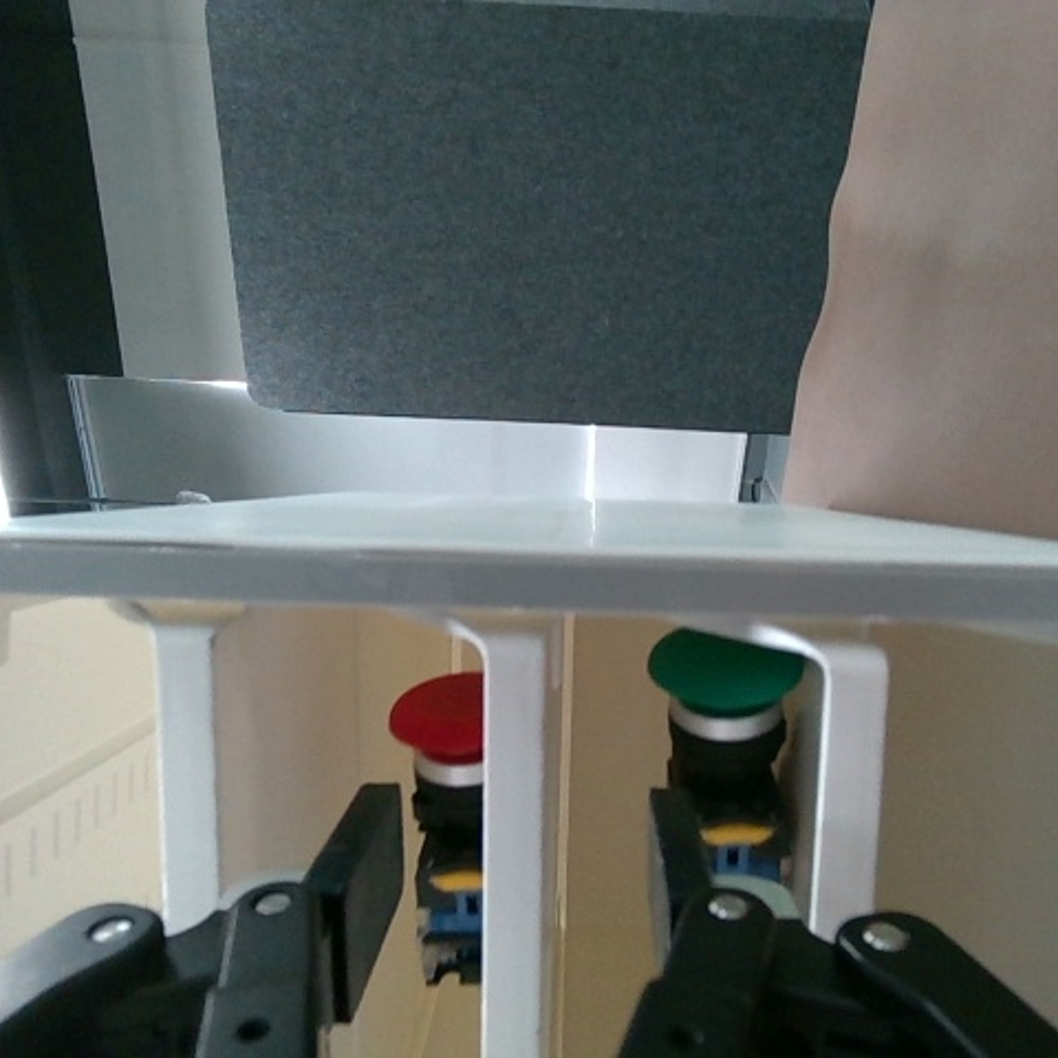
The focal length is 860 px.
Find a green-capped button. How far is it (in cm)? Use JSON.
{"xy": [726, 671], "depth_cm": 20.4}
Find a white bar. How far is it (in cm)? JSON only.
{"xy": [516, 726], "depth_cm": 16.9}
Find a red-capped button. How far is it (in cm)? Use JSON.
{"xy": [439, 717], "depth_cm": 21.7}
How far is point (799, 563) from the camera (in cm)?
16.3
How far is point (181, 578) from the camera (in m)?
0.164
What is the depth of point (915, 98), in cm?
40.3
